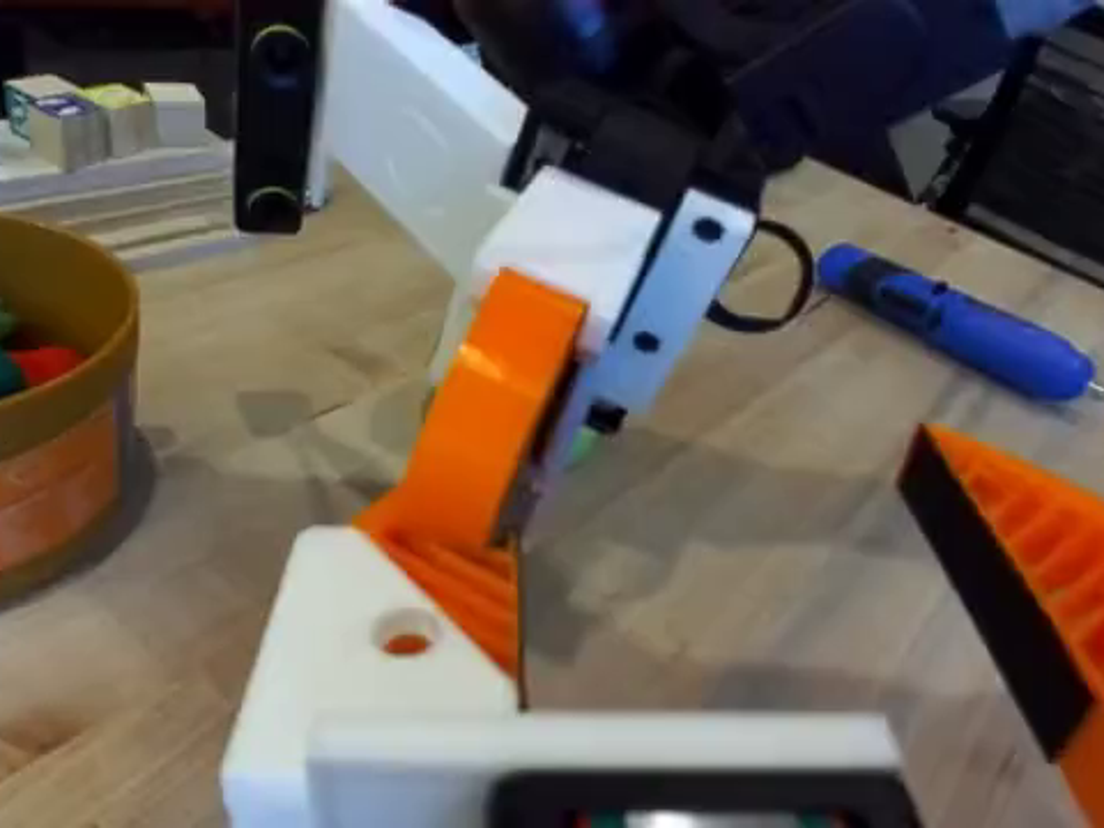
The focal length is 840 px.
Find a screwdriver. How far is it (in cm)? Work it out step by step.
Location: (974, 332)
Opposite edges: (955, 358), (982, 304)
Span in the image = √((982 - 955)² + (358 - 304)²) = 60 px
Physical span ≈ 4.1 cm
Depth = focal length · physical span / span in the image = 840 · 4.1 / 60 = 57.4 cm
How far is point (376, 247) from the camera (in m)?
0.583
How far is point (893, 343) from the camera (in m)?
0.627
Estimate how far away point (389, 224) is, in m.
0.612
